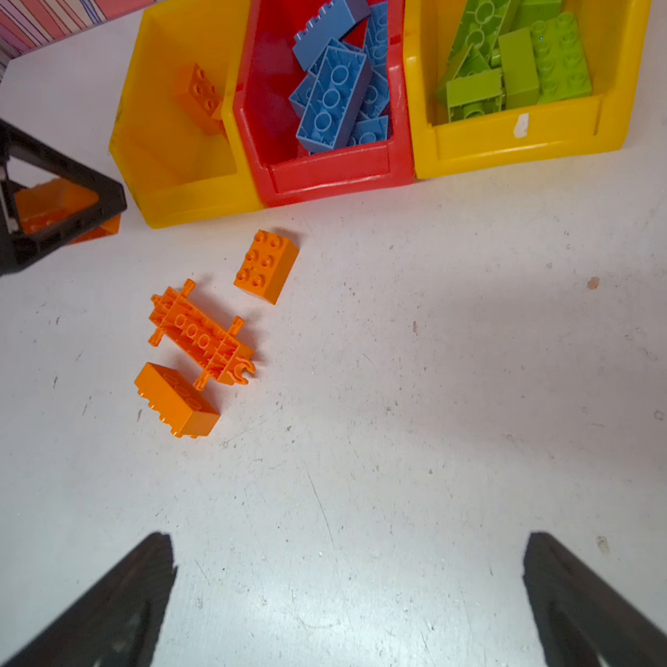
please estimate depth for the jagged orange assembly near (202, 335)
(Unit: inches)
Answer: Depth: 11.7 in.
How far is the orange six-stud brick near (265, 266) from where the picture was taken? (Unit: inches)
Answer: I'd estimate 11.6 in.
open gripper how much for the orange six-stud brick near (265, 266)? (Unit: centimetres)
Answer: Probably around 3.7 cm.
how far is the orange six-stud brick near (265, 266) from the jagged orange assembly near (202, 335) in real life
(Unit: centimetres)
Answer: Somewhere around 7.1 cm.
